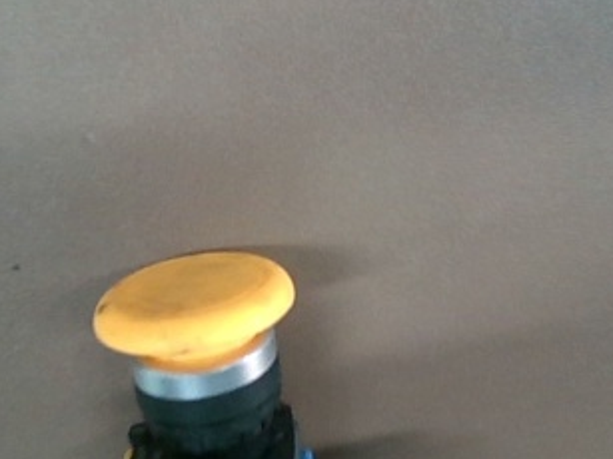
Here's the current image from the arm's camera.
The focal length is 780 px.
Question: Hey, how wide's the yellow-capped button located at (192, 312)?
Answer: Around 4 cm.

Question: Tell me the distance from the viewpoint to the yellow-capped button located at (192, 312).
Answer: Around 14 cm.

